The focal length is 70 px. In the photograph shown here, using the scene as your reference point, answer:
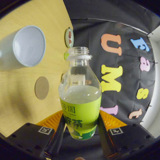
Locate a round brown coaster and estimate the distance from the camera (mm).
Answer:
(41, 88), 339 mm

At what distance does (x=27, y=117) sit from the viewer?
0.199 meters

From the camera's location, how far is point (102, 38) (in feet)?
2.376

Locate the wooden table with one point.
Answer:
(9, 97)

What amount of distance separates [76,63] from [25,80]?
231 millimetres

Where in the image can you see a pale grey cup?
[22,49]

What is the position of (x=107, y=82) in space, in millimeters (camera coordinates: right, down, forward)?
(315, 29, 820)

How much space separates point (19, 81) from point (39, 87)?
138mm

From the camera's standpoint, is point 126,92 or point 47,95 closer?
point 47,95

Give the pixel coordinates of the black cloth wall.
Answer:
(124, 72)

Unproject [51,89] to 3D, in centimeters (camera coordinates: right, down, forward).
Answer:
(-18.4, 6.6, 44.8)

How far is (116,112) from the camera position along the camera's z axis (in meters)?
0.825

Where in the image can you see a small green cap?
[66, 56]

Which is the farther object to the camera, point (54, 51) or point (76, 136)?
point (54, 51)

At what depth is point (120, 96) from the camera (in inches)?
32.56

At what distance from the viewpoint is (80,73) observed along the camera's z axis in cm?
10.0

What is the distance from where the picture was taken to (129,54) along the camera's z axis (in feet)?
2.467

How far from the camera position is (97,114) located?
0.355ft

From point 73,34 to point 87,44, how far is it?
0.749ft

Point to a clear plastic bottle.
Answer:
(80, 88)

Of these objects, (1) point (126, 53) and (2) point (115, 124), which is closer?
(2) point (115, 124)

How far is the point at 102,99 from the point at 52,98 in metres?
0.604

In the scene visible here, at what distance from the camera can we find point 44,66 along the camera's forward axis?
0.355 metres
